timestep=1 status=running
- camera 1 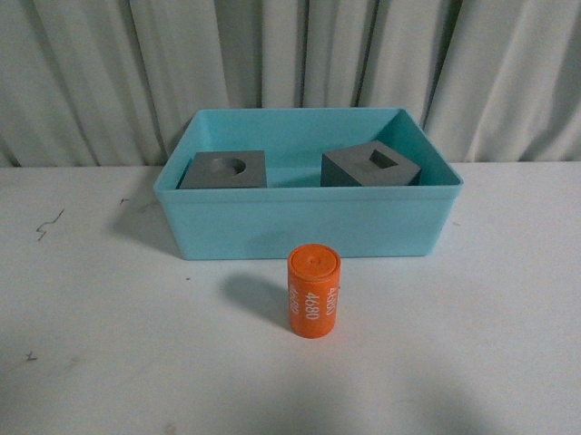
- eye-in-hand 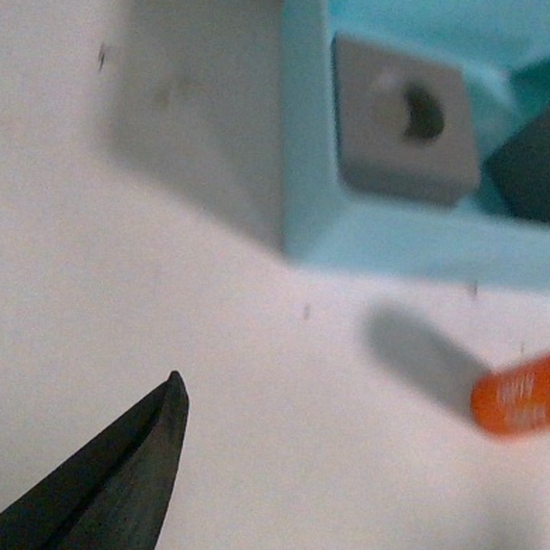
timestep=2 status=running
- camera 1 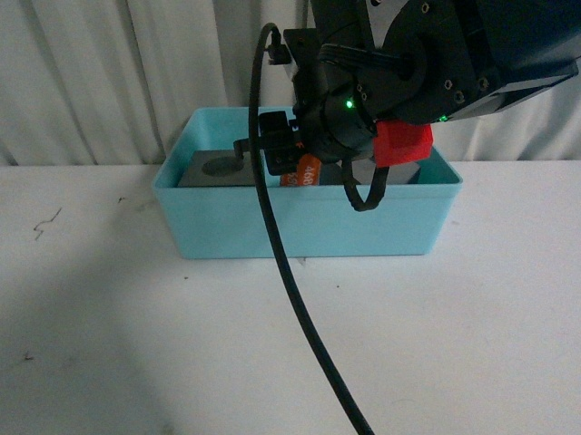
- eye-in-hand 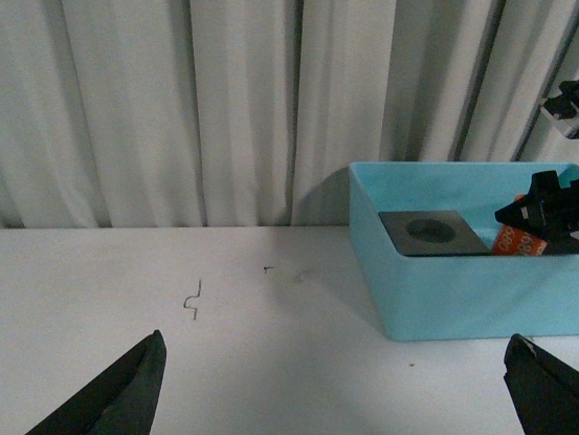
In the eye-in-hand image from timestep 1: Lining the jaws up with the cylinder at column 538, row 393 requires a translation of 97 mm to the right and 154 mm down.
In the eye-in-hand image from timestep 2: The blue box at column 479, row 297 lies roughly 329 mm from the fingertips.
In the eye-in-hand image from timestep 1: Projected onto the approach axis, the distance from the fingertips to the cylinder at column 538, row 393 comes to 164 mm.
